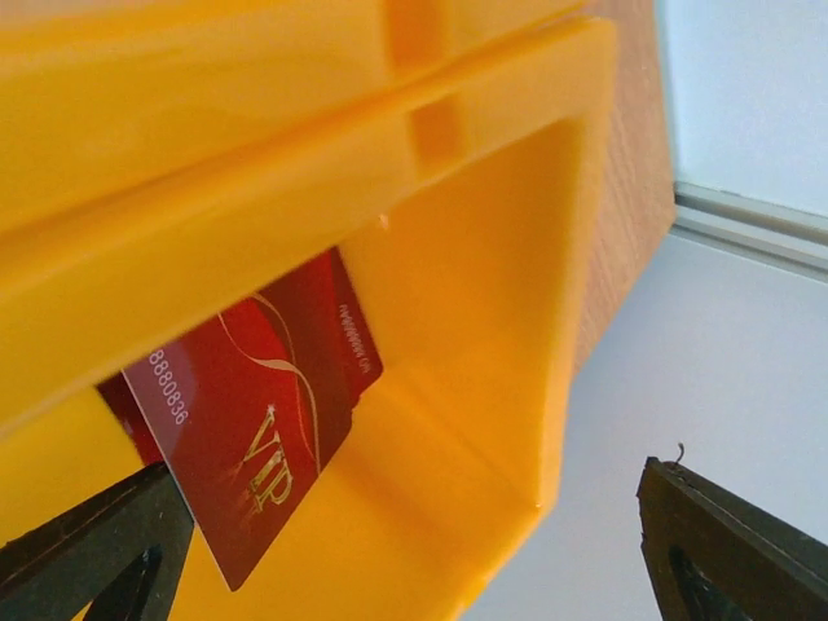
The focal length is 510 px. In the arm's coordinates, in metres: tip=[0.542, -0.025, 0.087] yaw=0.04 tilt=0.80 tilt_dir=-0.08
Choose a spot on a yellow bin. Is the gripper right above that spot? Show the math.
Yellow bin: at (194, 145)
Spot straight below the gripper: (300, 397)
Gap right in the image ~ -0.031 m
Gap up in the image ~ 0.069 m
Image right, in the arm's axes = (cos(yaw), sin(yaw)) = (cos(0.04), sin(0.04)) = (0.999, 0.040)
Image up, in the arm's axes = (-sin(yaw), cos(yaw)) = (-0.040, 0.999)
Move = gap right * image right + gap up * image up = -0.031 * (0.999, 0.040) + 0.069 * (-0.040, 0.999) = (-0.034, 0.068) m
New position = tip + move = (0.542, -0.025) + (-0.034, 0.068) = (0.508, 0.043) m
Length of the move = sqrt((-0.034)**2 + 0.068**2) = 0.076 m
Lined up (within 0.02 m)? 0.076 >= 0.02, so no
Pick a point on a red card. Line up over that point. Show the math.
Red card: at (246, 401)
Spot straight below the gripper: (300, 397)
Gap right in the image ~ -0.015 m
Gap up in the image ~ 0.009 m
Image right, in the arm's axes = (cos(yaw), sin(yaw)) = (cos(0.04), sin(0.04)) = (0.999, 0.040)
Image up, in the arm's axes = (-sin(yaw), cos(yaw)) = (-0.040, 0.999)
Move = gap right * image right + gap up * image up = -0.015 * (0.999, 0.040) + 0.009 * (-0.040, 0.999) = (-0.015, 0.008) m
New position = tip + move = (0.542, -0.025) + (-0.015, 0.008) = (0.527, -0.017) m
Length of the move = sqrt((-0.015)**2 + 0.008**2) = 0.017 m
Lined up before moving (within 0.02 m)? 0.017 < 0.02, so yes
